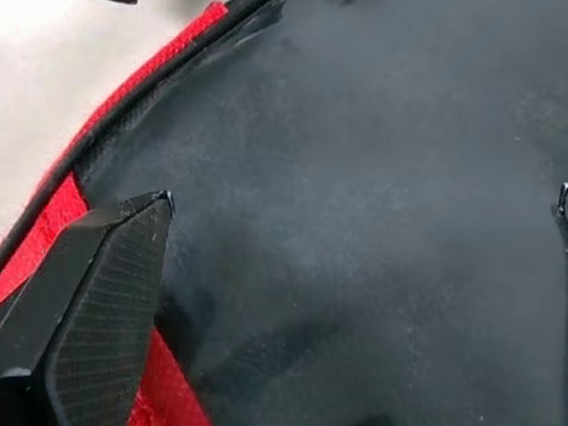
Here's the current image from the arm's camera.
**what depth is pixel [274, 141] at
No need to be exact.**
5 inches

**dist pixel [452, 76] to pixel [455, 342]? No need to be exact.**
2 inches

**Find the distance between pixel [517, 18] and pixel [263, 348]. No need to be exact.**
3 inches

**Give me the range from the camera to pixel [408, 159]. No need to be exact.**
4 inches

**What's the range from the camera to pixel [452, 76]? No need to be exact.**
5 inches

**How far is pixel [274, 141] located from pixel [408, 159]? No need to be exact.**
1 inch

**Would you say pixel [263, 348] sits under 6 inches away from the camera? Write 1 for yes and 0 for no.**
1

**Of pixel [455, 342] and pixel [517, 18], which lies nearer to the camera?**
Pixel [455, 342]

